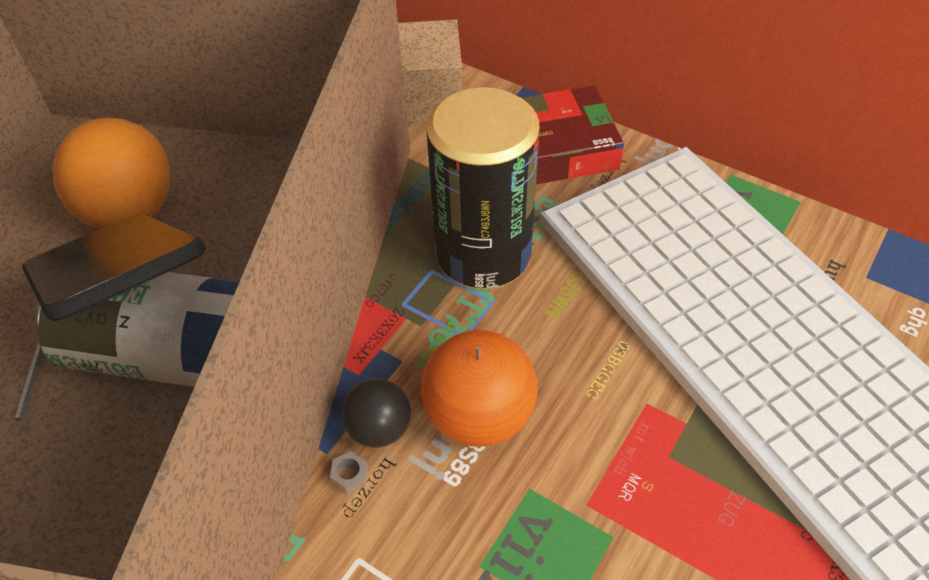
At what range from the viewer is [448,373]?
1.513 feet

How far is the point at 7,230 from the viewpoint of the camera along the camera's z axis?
0.61 metres

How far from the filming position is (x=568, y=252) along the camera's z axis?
0.58 m

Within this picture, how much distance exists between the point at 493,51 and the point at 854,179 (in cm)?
45.2

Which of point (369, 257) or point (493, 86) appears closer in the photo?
point (369, 257)

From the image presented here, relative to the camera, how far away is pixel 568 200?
599mm

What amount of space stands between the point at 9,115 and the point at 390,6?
12.38 inches

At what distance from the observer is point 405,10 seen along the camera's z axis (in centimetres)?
110.7

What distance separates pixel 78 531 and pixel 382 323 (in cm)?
21.3

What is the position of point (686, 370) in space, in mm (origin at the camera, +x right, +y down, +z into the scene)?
(134, 48, 511)

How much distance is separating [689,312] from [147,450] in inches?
13.34

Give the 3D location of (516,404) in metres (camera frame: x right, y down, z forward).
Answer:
(0.028, 0.062, 0.461)

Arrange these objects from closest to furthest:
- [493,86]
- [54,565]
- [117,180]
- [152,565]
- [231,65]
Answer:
1. [152,565]
2. [54,565]
3. [117,180]
4. [231,65]
5. [493,86]

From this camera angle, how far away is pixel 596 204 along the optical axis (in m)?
0.59

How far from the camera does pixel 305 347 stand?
0.45 m

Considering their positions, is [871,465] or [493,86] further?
[493,86]

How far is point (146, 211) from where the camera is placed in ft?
1.89

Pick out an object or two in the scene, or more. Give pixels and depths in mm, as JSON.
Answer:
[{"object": "nut", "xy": [345, 463], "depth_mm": 487}]
